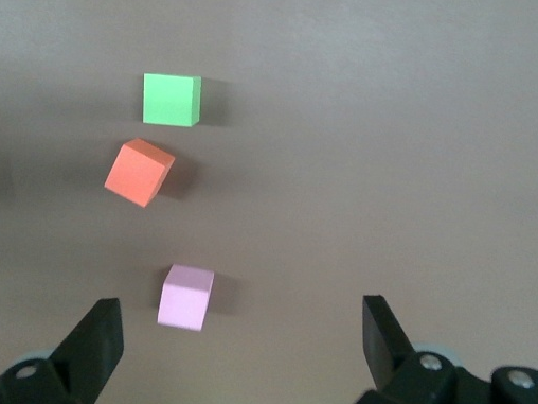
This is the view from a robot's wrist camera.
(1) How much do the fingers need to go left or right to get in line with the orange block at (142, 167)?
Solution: left: 14.7cm
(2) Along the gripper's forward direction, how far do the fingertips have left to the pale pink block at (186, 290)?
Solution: 37.2cm
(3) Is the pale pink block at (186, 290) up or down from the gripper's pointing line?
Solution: down
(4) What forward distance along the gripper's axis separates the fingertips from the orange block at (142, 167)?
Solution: 35.6cm
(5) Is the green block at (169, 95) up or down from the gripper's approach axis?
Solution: up
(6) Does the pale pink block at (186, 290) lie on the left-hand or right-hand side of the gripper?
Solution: left
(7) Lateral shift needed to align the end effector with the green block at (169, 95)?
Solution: left: 10.7cm
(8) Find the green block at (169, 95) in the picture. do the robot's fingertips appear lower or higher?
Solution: lower
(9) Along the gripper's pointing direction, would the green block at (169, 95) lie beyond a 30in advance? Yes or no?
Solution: no
